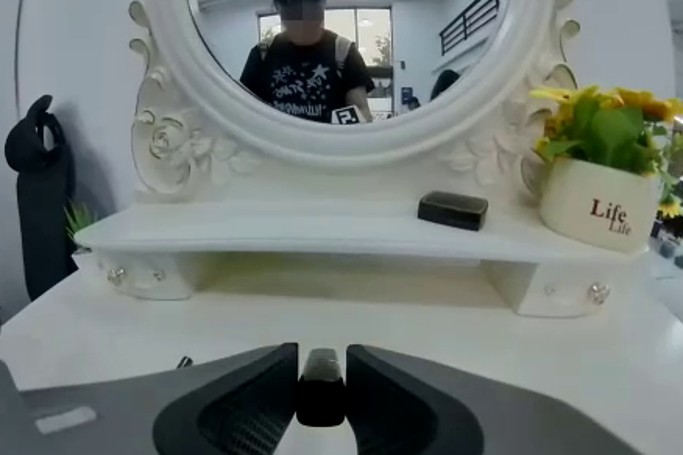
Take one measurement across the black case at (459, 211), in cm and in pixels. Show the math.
Real size ≈ 6.6 cm
Endpoints: (418, 204), (486, 216)
Size in the image = sqrt((486 - 418)^2 + (216 - 204)^2) = 69 px
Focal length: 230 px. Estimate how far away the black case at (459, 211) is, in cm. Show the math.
Depth = focal length * real size / size in the image = 230 * 6.6 / 69 = 22.0 cm
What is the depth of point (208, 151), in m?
0.292
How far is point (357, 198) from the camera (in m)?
0.297
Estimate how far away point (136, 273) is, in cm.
23.6
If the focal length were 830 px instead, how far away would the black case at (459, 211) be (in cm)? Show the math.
Depth = focal length * real size / size in the image = 830 * 6.6 / 69 = 79.4 cm
